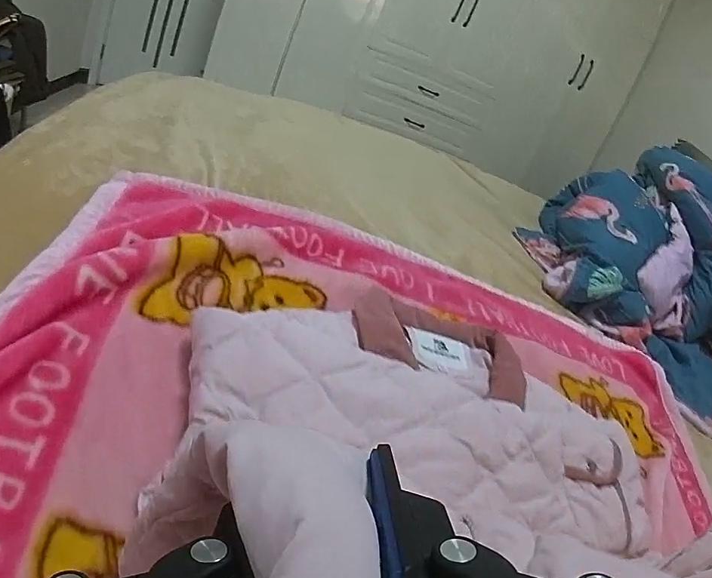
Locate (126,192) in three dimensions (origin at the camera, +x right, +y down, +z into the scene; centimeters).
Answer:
(-33.0, -14.9, 61.0)

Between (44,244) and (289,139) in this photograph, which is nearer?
(44,244)

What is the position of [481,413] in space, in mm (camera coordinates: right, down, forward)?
(117, 112, 406)

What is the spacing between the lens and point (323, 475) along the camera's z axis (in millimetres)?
89

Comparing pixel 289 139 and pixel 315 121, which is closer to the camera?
pixel 289 139

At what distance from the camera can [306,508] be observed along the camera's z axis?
0.258 feet

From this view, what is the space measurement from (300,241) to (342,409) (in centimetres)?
35.1

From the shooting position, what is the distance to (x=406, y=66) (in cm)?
234.6

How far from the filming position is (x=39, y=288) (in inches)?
15.05

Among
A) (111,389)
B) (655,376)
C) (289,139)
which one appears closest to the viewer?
(111,389)

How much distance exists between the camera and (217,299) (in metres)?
0.508

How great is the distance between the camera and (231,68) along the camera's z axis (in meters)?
2.269

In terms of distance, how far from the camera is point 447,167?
1.546 m

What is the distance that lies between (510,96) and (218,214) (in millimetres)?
2357

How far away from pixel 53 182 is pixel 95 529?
0.563 metres

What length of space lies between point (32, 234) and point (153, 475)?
38.4cm

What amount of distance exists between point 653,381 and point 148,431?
0.919 meters

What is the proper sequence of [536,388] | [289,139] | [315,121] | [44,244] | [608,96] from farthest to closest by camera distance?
[608,96] → [315,121] → [289,139] → [536,388] → [44,244]

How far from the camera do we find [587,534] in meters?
0.347

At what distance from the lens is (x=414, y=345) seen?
21.61 inches

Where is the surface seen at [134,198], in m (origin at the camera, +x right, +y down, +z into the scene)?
(-0.315, -0.138, 0.607)

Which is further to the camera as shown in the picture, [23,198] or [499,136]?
[499,136]

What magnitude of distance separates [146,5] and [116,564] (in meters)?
3.307
